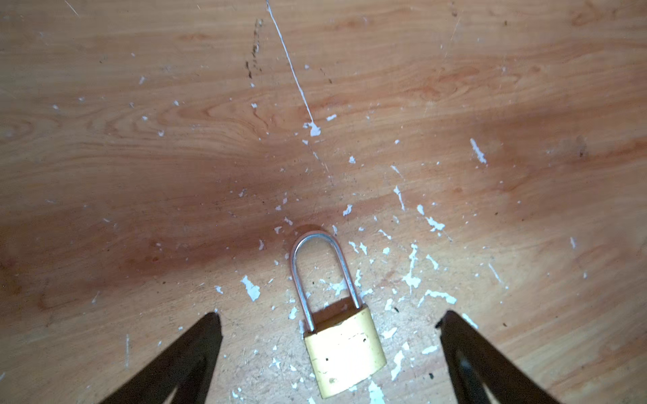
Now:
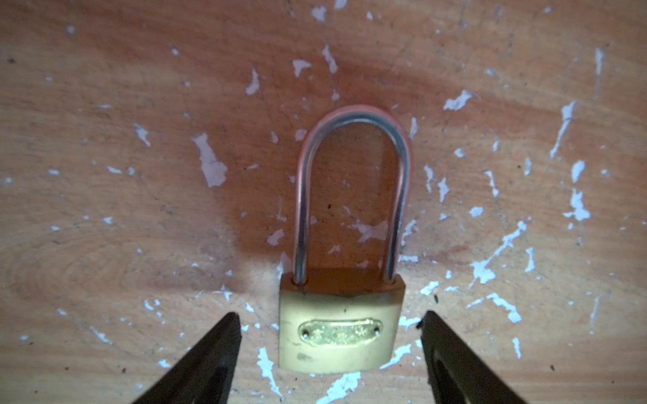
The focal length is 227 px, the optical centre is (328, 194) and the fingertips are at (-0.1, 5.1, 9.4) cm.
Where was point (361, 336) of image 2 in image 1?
[358, 347]
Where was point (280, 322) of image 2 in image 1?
[312, 365]
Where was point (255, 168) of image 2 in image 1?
[272, 281]
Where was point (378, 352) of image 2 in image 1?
[374, 357]
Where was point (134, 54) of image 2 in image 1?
[211, 256]
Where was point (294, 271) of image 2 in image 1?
[308, 328]
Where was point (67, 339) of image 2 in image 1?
out of view
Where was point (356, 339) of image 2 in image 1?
[356, 351]
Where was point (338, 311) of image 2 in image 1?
[338, 336]
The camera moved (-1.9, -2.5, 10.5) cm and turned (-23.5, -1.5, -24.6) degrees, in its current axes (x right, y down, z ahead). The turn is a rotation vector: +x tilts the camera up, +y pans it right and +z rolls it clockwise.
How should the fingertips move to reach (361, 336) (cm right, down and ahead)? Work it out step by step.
In image 1: (358, 347)
Lens distortion: small
Without the rotation = (358, 347) rotated by (23.5, 1.5, 24.6) degrees = (321, 238)
Parallax in y = 238 - 336 = -98 px
Pixels from centre = 238 - 194 = 44 px
Depth = (focal length · move down - pixels from centre · move ahead) / parallax = (227 · (-2.5) - 44 · 10.5) / (-98) = (-567.5 - 462) / (-98) = -1029.5 / (-98) = 10.5 cm
Right of the camera ≈ 1.5 cm
Down from the camera ≈ 6.2 cm
From the fingertips = (right, down, depth) - fingertips = (1.5, 6.2, 10.5) - (-0.1, 5.1, 9.4) = (1.6, 1.1, 1.1) cm
Would closing now pinch that exact spot? maybe
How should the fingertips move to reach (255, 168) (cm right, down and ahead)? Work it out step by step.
In image 1: (272, 281)
Lens distortion: small, but non-square pixels can throw off triangulation
Depth ≈ 9.2 cm
Right of the camera = (x - centre x) · depth / focal length = (255 - 328) · 9.2 / 227 = -3.0 cm
Down from the camera = (y - centre y) · depth / focal length = (168 - 194) · 9.2 / 227 = -1.1 cm
From the fingertips = (right, down, depth) - fingertips = (-3.0, -1.1, 9.2) - (-0.1, 5.1, 9.4) = (-2.9, -6.2, -0.2) cm
Would closing now pinch that exact spot? no
